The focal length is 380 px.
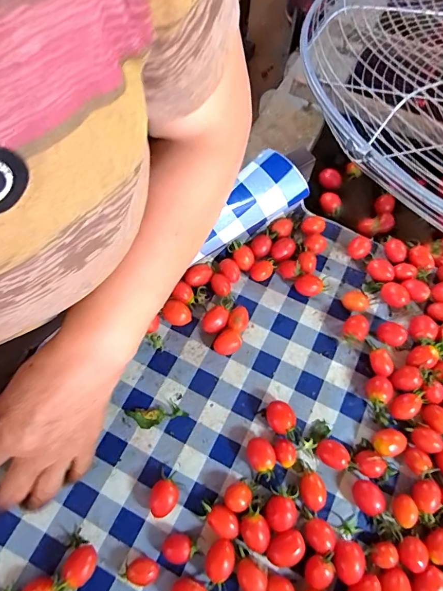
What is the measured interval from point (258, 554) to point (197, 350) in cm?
19.4

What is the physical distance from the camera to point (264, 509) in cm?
33.8

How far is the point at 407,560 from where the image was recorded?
1.073 feet

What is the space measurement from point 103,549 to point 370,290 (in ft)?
1.261

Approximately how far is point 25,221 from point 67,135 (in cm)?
4.4

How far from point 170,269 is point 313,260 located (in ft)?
0.728

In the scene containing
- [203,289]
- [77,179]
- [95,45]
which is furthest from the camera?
[203,289]

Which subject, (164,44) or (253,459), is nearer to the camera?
(164,44)

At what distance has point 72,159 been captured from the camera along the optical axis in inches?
6.79

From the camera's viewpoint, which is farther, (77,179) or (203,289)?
(203,289)

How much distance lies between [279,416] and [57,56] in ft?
1.074

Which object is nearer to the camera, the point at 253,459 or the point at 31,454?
the point at 31,454

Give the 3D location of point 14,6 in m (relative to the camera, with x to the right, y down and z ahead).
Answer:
(-0.070, -0.097, 0.130)

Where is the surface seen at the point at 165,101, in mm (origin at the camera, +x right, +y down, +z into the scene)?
(-32, -111, 224)

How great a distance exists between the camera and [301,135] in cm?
57.9

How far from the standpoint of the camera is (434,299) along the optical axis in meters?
0.446

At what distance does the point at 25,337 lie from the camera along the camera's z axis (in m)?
0.332

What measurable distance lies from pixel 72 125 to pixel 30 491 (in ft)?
0.875

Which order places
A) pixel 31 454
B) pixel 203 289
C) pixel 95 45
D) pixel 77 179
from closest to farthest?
pixel 95 45 → pixel 77 179 → pixel 31 454 → pixel 203 289

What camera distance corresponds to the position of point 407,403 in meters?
0.388

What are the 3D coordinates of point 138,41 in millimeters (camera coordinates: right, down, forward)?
(-37, -111, 172)

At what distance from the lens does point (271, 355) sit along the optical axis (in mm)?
413

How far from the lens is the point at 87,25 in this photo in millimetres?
144
